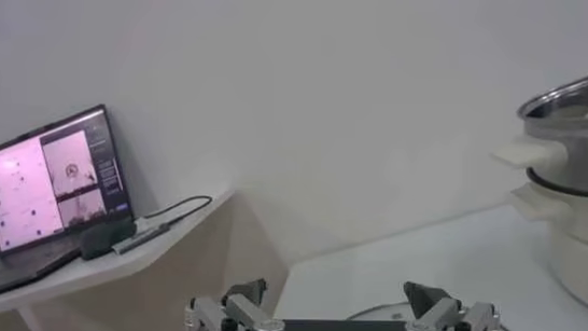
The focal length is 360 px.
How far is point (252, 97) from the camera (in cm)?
69.9
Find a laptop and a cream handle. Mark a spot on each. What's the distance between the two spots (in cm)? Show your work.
Laptop: at (49, 175), depth ≈ 75.4 cm
Cream handle: at (537, 207), depth ≈ 37.8 cm
Gap across the image ≈ 82.2 cm
Depth gap = 75.4 − 37.8 = 37.6 cm
Distance = √(gap across the image² + depth gap²) = √(82.2² + 37.6²) = 90.4 cm
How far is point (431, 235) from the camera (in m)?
0.68
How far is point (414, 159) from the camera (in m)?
0.70
